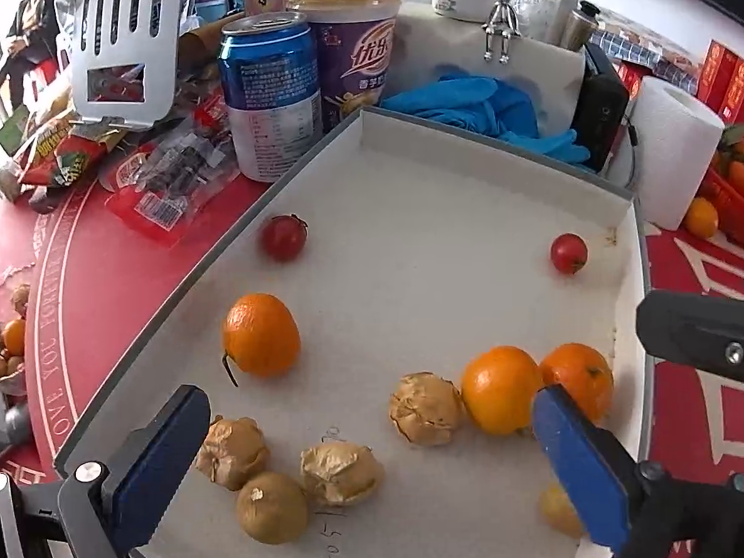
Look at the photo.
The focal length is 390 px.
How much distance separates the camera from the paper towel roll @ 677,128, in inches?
7 in
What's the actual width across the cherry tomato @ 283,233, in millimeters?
24 mm
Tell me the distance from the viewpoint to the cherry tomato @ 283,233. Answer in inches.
8 in
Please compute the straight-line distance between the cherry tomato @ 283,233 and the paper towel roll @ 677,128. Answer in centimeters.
27 cm
